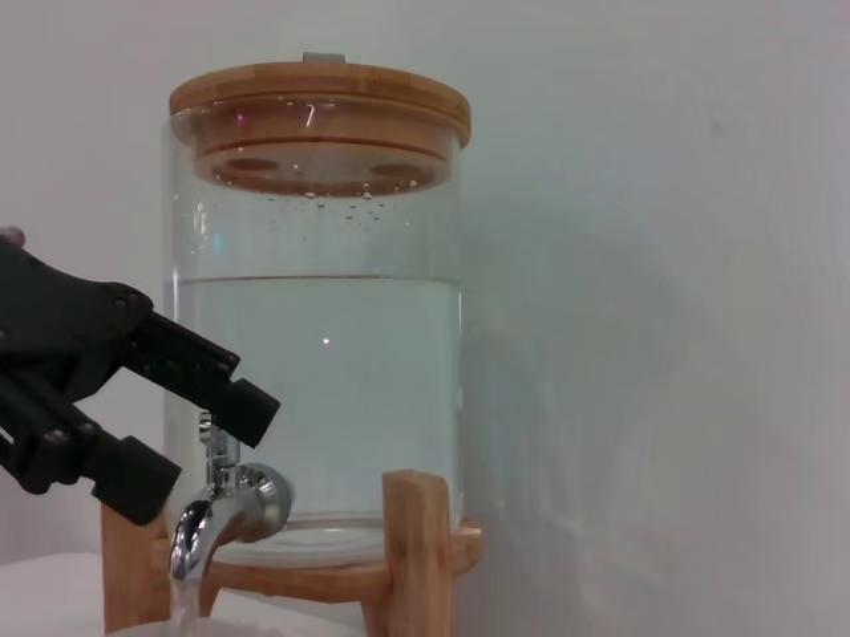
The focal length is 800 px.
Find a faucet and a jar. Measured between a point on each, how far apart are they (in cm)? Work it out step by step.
Faucet: at (243, 504), depth ~ 33.2 cm
Jar: at (311, 171), depth ~ 36.2 cm
Offset across the image ~ 14.5 cm
Depth offset = 36.2 - 33.2 = 3.0 cm
Straight-line distance = sqrt(offset across the image**2 + depth offset**2) = sqrt(14.5**2 + 3.0**2) = 14.8 cm
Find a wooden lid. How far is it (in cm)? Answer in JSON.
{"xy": [275, 78], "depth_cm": 35.1}
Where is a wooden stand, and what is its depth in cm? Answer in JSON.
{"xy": [403, 591], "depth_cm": 34.5}
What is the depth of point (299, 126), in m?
0.36
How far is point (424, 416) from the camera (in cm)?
37.6
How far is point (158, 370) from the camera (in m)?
0.31
